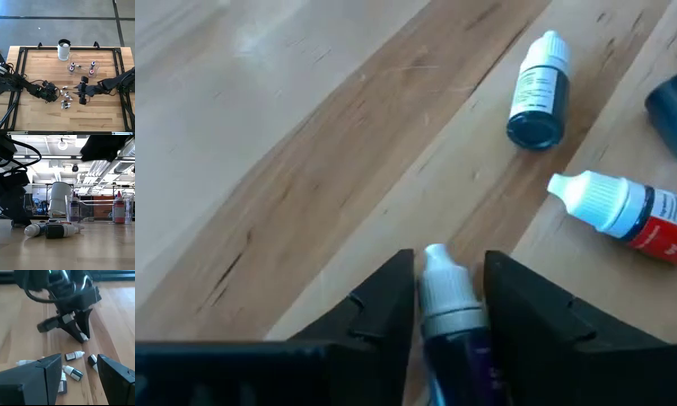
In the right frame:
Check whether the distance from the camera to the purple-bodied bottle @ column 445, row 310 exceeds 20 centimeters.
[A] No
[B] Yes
[A]
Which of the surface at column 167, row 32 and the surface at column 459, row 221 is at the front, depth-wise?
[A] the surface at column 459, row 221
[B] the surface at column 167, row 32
[A]
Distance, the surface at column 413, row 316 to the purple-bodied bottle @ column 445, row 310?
1.6 centimeters
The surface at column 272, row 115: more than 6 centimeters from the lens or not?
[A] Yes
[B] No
[A]
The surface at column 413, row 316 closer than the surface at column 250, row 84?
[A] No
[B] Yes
[B]
